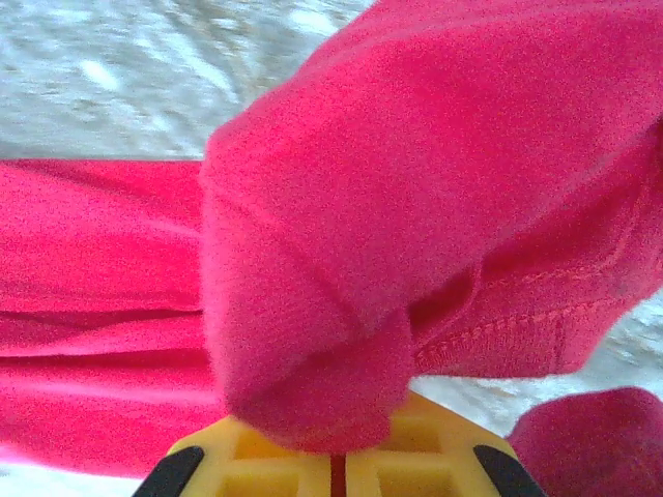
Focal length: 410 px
### Based on this photo, what's the distance between pixel 13,228 and pixel 121,176 (millimeters)?
About 76 mm.

### What is the direct line distance between pixel 17,124 and pixel 49,368 (millimeters)?
About 171 mm.

### 100 mm: is pixel 300,44 farther than that from the camera?
Yep.

### In this picture, how far from the camera is pixel 17,124 (millimeters)?
About 282 mm.

### camera to pixel 24,187 distance pls
Answer in millimeters.
About 265 mm.

### What's the distance from my viewpoint to pixel 37,156 (millimeters)?
About 280 mm.

### Find the depth of pixel 13,228. Answer in millimeters.
About 264 mm.

### how far is pixel 300,44 from pixel 37,156 in real life
Answer in millimeters.
About 200 mm.

